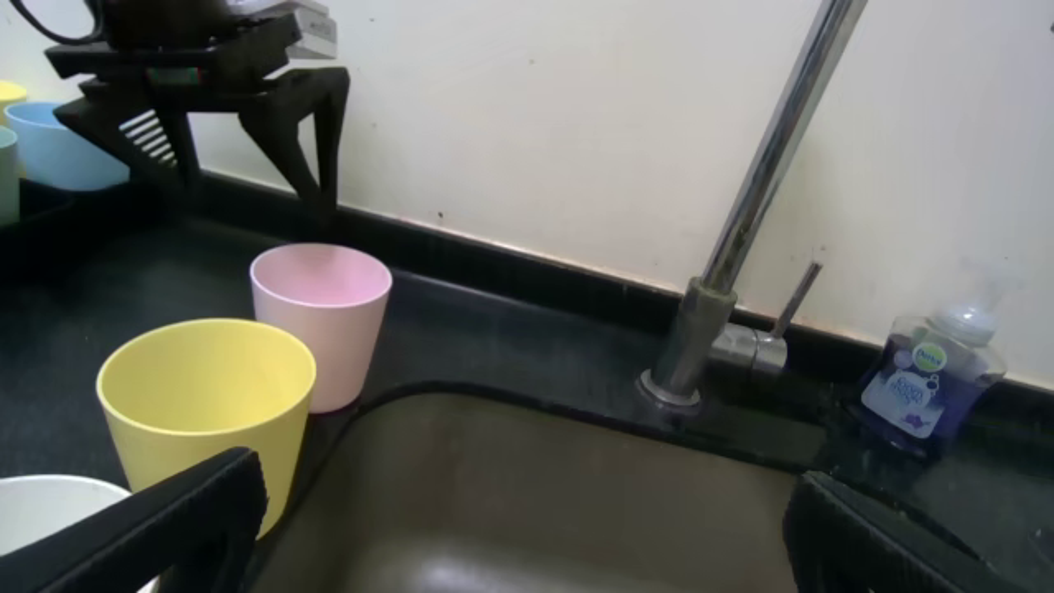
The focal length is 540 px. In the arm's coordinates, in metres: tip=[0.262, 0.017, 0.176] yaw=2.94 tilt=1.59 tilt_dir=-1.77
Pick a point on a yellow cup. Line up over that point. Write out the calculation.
Yellow cup: pixel (203, 386)
Going straight down, the gripper lands: below the image
Gap right in the image ≈ -0.141 m
Gap up in the image ≈ 0.140 m
Image right, in the arm's axes = (cos(yaw), sin(yaw)) = (cos(2.94), sin(2.94)) = (-0.980, 0.200)
Image up, in the arm's axes = (-sin(yaw), cos(yaw)) = (-0.200, -0.980)
Move = gap right × image right + gap up × image up = -0.141 × (-0.980, 0.200) + 0.140 × (-0.200, -0.980) = (0.110, -0.165) m
Goal = tip + move = (0.262, 0.017) + (0.110, -0.165) = (0.372, -0.148) m
Length of the move = √(0.110² + (-0.165)²) = 0.198 m
Lined up already (within 0.02 m)? 0.198 ≥ 0.02, so no
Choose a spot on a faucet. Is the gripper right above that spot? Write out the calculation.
Faucet: pixel (704, 338)
Going straight down, the gripper lands: below the image
Gap right in the image ≈ 0.146 m
Gap up in the image ≈ 0.259 m
Image right, in the arm's axes = (cos(yaw), sin(yaw)) = (cos(2.94), sin(2.94)) = (-0.980, 0.200)
Image up, in the arm's axes = (-sin(yaw), cos(yaw)) = (-0.200, -0.980)
Move = gap right × image right + gap up × image up = 0.146 × (-0.980, 0.200) + 0.259 × (-0.200, -0.980) = (-0.195, -0.225) m
Goal = tip + move = (0.262, 0.017) + (-0.195, -0.225) = (0.067, -0.208) m
Length of the move = √((-0.195)² + (-0.225)²) = 0.298 m
Lined up (within 0.02 m)? 0.298 ≥ 0.02, so no
